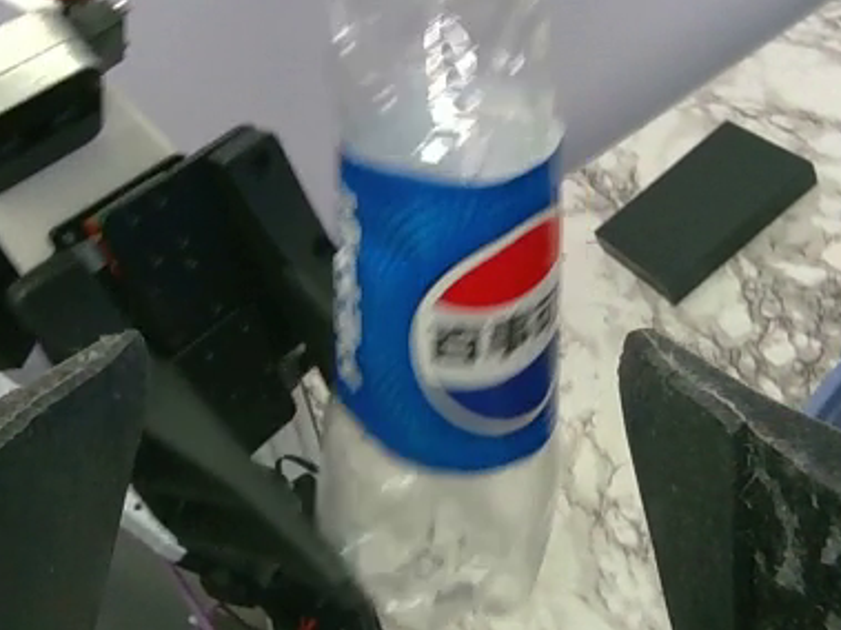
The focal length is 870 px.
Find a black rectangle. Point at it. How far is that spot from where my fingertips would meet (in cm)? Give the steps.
Where the fingertips would meet: at (380, 347), depth ≈ 14.9 cm
Black rectangle: at (735, 180), depth ≈ 72.9 cm
Ahead = object depth - fingertip depth = 72.9 - 14.9 = 58.0 cm
Right of the fingertips ≈ 27.5 cm
Down from the fingertips ≈ -6.3 cm
Total distance = √(ahead² + right² + down²) = √(58.0² + 27.5² + (-6.3)²) = 64.5 cm
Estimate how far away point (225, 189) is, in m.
0.269
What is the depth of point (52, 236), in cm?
25.1
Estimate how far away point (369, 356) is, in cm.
19.1
